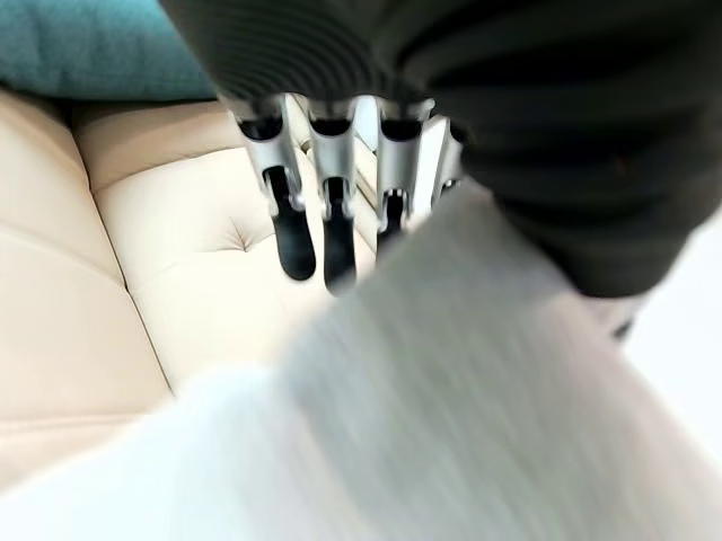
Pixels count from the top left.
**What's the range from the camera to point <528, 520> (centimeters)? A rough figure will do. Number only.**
7

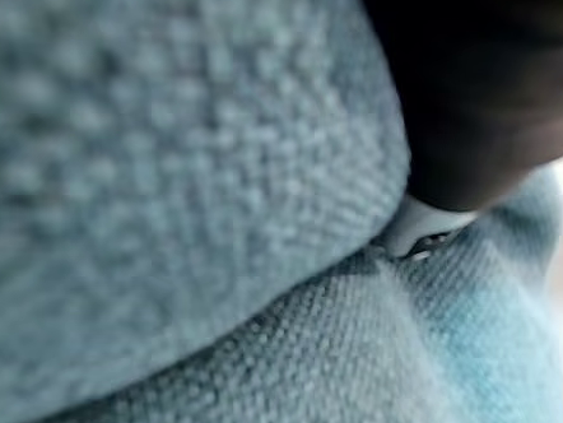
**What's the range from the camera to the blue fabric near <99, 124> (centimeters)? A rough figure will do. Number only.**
5

